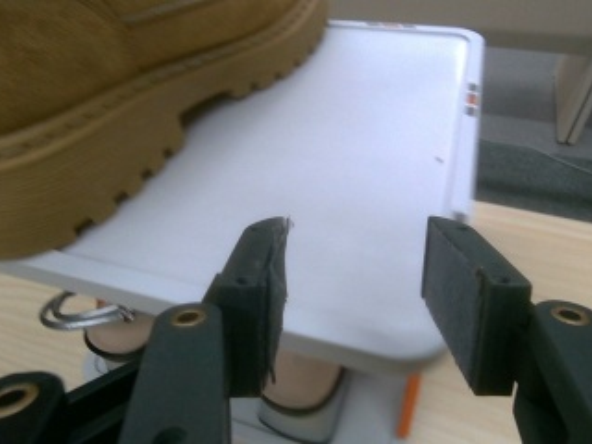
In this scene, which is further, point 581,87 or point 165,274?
point 581,87

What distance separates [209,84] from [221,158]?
43 millimetres

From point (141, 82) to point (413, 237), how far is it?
126 mm

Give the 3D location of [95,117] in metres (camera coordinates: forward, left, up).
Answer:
(0.151, 0.073, 0.038)

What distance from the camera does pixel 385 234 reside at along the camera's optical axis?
148mm

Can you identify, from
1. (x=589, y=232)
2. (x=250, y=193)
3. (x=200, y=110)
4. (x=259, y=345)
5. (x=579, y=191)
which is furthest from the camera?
(x=579, y=191)

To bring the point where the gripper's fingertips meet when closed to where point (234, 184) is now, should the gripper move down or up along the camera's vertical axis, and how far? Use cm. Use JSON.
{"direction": "up", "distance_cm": 2.3}

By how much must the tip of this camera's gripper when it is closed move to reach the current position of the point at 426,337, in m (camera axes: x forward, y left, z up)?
(0.005, -0.023, -0.028)

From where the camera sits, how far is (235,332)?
0.073m

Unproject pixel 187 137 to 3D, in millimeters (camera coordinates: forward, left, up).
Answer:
(209, 55, 43)

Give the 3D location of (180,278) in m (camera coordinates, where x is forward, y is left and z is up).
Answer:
(0.143, 0.040, -0.020)

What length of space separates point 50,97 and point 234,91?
107 mm

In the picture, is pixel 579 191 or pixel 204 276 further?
pixel 579 191

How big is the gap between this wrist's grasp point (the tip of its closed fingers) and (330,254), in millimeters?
33

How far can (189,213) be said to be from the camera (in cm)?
16.8

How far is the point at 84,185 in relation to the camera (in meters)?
0.154

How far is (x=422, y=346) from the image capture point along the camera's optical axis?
0.377 feet

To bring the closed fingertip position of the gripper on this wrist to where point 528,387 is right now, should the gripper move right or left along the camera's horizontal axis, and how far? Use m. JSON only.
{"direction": "right", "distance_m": 0.024}

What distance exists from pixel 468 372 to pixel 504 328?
0.011m

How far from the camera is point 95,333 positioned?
265 mm

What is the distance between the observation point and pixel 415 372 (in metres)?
0.117

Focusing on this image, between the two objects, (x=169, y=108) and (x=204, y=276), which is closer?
(x=204, y=276)

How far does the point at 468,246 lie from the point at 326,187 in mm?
94

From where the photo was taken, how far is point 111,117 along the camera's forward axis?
157 mm

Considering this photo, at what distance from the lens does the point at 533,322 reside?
65 mm

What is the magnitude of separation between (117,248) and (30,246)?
29 millimetres

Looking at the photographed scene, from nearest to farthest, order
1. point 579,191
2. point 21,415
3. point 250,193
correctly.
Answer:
point 21,415 < point 250,193 < point 579,191
